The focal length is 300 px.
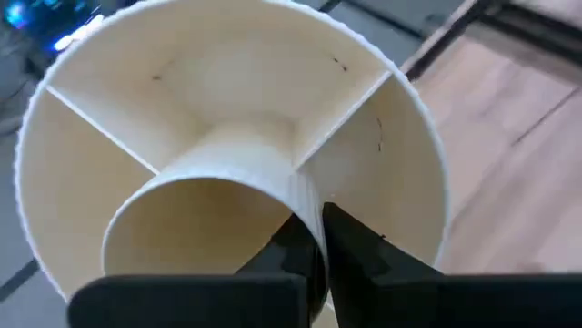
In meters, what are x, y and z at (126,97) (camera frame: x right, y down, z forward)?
(-0.071, -0.029, 0.125)

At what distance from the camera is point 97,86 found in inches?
4.51

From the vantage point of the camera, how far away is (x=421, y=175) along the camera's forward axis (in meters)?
0.121

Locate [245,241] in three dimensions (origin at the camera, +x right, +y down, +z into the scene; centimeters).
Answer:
(-2.2, 3.6, 14.0)

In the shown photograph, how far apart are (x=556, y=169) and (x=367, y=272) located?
2.030ft

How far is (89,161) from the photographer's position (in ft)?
0.418

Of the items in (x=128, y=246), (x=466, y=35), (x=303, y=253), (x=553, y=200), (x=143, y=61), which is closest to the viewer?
(x=303, y=253)

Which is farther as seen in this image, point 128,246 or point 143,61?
point 143,61

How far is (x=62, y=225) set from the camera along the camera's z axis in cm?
12.2

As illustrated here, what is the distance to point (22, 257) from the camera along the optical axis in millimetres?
1503

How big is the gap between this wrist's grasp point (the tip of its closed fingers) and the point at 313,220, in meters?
0.024

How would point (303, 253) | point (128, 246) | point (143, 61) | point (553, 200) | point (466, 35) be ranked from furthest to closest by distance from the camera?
point (466, 35) > point (553, 200) > point (143, 61) > point (128, 246) > point (303, 253)

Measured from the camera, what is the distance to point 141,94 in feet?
0.429

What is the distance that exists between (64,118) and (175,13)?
0.061 meters

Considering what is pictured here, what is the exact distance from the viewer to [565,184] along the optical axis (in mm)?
486

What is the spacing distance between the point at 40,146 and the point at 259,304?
0.125 metres

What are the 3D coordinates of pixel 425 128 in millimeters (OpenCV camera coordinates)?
(48, -14, 107)

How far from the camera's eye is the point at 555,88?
567mm

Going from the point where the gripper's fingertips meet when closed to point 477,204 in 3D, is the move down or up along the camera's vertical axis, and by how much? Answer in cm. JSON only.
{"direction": "down", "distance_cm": 4.4}

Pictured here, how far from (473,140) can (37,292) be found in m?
1.894

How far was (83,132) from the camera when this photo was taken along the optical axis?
122 millimetres

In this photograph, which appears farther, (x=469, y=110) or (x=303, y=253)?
(x=469, y=110)

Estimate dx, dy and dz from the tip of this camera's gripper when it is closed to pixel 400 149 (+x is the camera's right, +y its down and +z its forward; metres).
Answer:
(0.037, -0.026, 0.018)

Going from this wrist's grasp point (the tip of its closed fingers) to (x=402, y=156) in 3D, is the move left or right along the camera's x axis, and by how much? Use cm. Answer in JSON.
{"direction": "right", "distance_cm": 3.7}

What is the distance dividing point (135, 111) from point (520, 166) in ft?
1.986

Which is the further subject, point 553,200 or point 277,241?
point 553,200

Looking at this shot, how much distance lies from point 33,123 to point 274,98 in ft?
0.313
